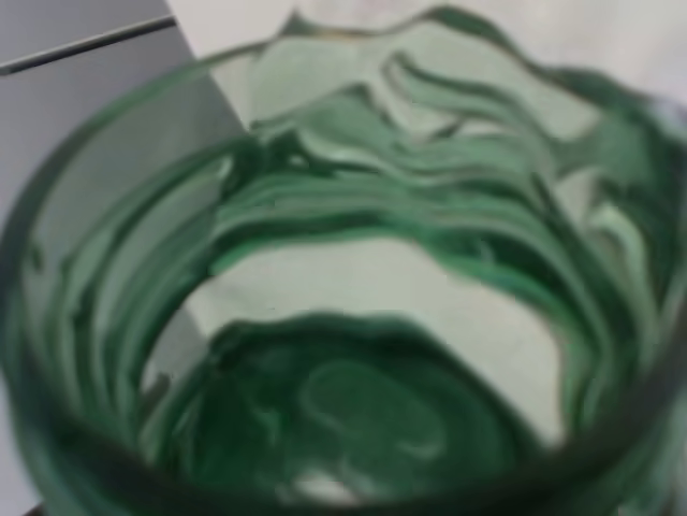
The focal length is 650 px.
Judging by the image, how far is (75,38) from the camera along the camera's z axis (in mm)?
434

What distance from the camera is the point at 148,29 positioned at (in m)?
0.460

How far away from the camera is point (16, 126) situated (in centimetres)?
40.9

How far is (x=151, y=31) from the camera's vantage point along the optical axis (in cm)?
46.2

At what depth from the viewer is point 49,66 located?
1.389ft

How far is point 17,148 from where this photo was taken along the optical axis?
0.408 m

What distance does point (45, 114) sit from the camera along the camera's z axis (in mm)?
420
